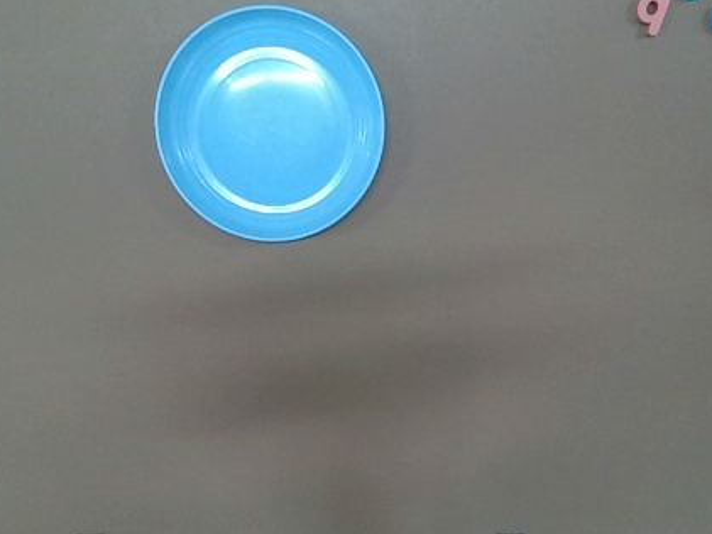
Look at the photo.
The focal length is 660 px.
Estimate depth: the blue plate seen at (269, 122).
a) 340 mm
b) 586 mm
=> b)
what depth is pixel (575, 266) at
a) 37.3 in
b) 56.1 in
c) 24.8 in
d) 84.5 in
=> c)
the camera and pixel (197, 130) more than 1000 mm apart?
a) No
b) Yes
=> a)
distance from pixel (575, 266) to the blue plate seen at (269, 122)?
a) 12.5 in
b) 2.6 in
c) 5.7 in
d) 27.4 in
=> a)
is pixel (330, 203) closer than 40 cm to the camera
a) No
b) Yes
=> a)
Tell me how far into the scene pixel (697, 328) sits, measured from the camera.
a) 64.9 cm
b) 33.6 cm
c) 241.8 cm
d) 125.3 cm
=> a)
